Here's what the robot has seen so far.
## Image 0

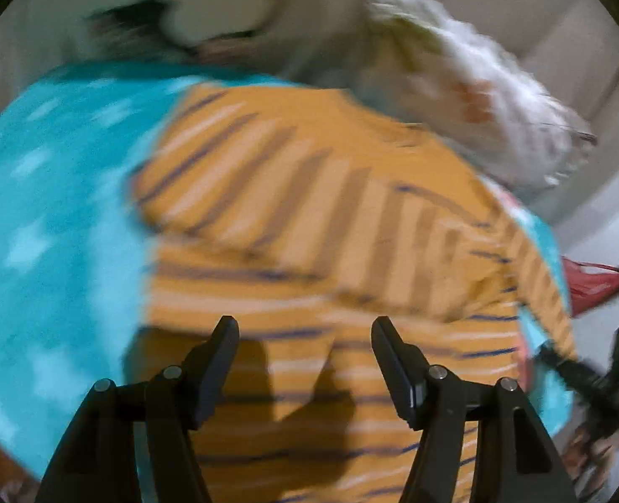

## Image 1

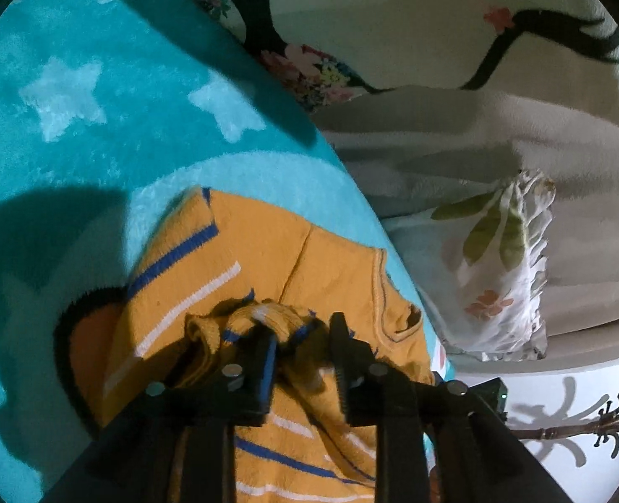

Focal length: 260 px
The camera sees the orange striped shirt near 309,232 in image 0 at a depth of 18.7 cm.
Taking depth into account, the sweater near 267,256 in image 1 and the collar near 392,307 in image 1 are 16.7 cm apart.
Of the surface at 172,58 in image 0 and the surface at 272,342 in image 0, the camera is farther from the surface at 172,58 in image 0.
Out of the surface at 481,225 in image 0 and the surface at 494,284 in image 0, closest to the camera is the surface at 494,284 in image 0.
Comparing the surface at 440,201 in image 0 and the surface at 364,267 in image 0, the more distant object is the surface at 440,201 in image 0.
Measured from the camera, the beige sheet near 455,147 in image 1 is 20.8 cm away.
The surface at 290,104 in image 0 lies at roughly 25.1 cm from the camera.
